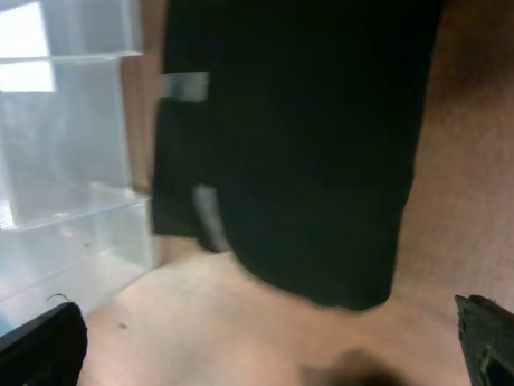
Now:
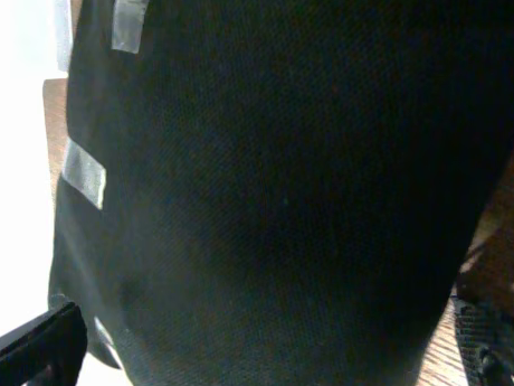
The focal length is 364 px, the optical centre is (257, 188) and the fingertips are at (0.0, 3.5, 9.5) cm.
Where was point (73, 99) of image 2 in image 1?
[171, 45]
